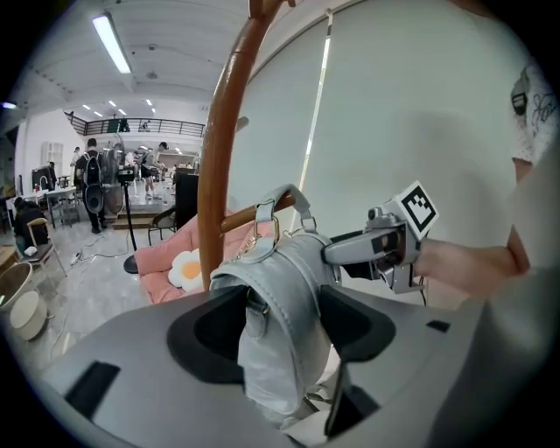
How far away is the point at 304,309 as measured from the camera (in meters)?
0.084

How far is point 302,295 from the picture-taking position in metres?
0.086

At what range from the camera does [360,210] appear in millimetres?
463

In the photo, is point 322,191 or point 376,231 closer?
point 376,231

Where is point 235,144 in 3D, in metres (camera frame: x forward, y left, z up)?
(1.546, 0.621, 1.045)

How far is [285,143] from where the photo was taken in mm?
782

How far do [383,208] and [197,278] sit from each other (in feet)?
3.066

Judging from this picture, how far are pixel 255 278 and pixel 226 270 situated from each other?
0.024 meters

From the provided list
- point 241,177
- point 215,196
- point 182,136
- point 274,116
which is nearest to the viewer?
point 215,196

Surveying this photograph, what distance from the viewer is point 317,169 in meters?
0.605

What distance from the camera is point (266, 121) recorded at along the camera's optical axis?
955mm

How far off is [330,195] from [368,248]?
46.8 cm

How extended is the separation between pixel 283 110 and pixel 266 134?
0.242 m

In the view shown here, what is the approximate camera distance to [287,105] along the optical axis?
747 mm

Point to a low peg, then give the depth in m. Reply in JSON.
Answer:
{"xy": [245, 219], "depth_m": 0.150}

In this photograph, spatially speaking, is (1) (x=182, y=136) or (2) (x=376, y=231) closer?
(2) (x=376, y=231)

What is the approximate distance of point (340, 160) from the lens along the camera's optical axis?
506 millimetres

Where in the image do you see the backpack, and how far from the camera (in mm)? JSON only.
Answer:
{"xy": [284, 315], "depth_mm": 75}

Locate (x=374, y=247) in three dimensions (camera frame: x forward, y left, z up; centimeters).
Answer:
(13.3, -10.5, -2.7)
